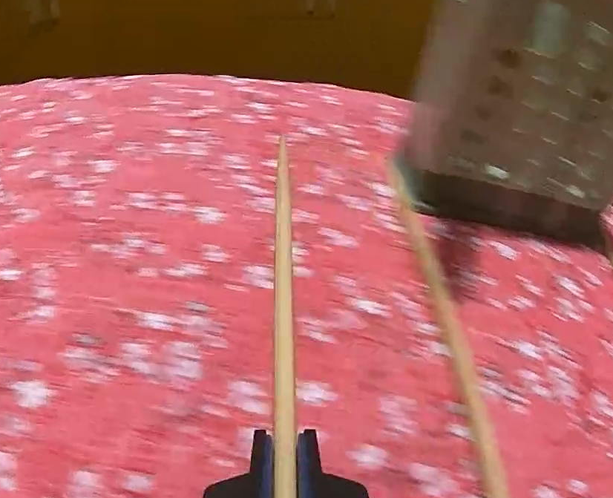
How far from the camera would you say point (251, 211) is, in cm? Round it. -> 21 centimeters.
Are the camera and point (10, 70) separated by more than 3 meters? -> No.
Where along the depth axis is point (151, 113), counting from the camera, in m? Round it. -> 0.27 meters.
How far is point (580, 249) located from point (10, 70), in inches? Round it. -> 59 inches.
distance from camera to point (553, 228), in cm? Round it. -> 24 centimeters.
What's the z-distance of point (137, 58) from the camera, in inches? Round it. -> 48 inches.
